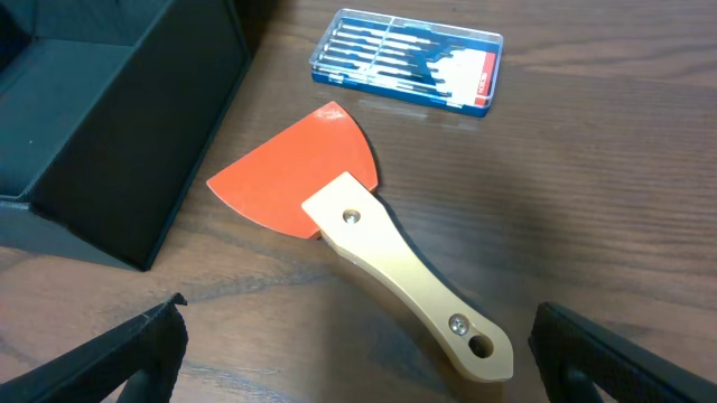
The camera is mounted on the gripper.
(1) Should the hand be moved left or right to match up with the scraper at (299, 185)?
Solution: I'm going with left.
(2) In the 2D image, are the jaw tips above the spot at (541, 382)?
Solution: Yes.
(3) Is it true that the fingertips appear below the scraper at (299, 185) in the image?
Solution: Yes.
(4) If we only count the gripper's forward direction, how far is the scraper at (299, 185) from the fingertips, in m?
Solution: Approx. 0.128 m.
